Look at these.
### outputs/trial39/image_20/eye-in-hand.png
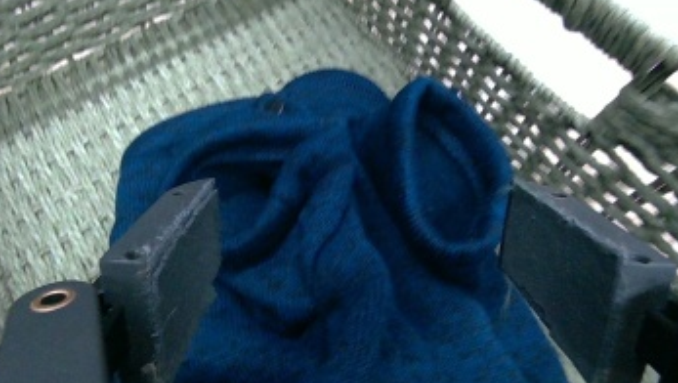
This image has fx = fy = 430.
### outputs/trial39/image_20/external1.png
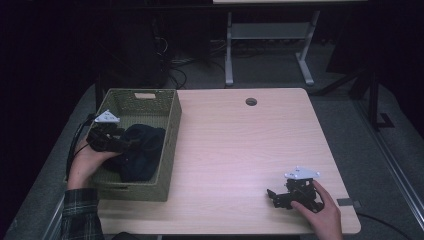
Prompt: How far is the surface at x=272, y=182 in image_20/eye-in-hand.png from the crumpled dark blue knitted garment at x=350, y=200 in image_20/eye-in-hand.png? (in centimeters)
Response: 4.1

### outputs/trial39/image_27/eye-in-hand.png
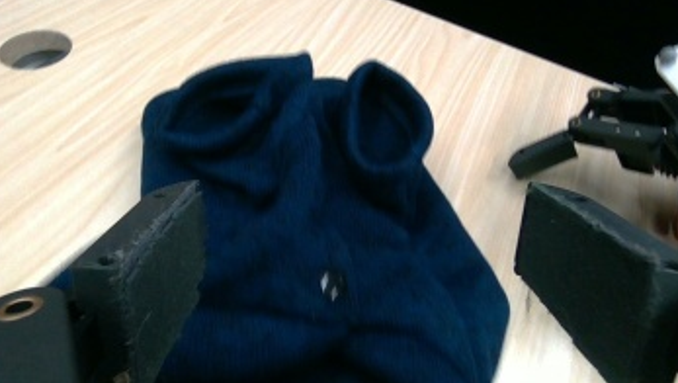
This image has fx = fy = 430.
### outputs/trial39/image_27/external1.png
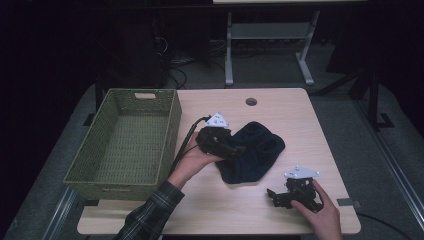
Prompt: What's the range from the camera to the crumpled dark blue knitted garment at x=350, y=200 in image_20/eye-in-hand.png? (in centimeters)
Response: 18.0

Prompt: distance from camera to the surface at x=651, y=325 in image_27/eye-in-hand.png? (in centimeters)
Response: 6.7

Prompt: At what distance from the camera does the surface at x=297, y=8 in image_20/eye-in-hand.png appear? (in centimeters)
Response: 28.4

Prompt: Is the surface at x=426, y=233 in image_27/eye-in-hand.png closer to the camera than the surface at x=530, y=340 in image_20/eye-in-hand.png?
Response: no

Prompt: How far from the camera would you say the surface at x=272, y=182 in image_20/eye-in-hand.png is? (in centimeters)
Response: 19.7

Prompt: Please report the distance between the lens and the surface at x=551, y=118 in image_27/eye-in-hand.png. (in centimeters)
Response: 34.8

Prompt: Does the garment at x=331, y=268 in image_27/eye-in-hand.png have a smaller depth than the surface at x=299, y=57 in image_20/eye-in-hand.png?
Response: yes

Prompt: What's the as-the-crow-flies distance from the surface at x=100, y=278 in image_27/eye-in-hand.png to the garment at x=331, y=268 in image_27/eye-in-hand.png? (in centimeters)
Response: 14.6

